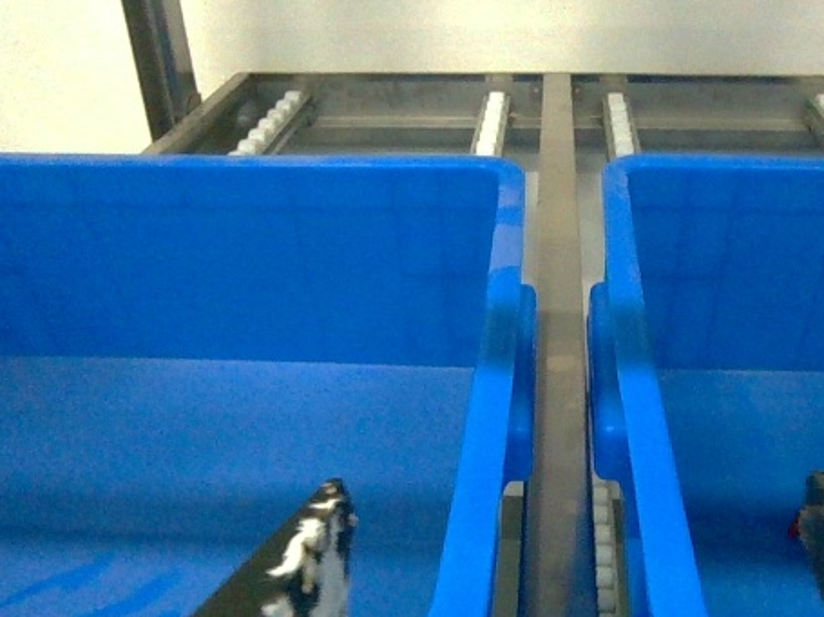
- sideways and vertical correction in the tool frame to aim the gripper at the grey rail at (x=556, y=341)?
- 0.8 inches right, 7.7 inches down.
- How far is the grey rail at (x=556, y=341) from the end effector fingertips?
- 16.6 inches.
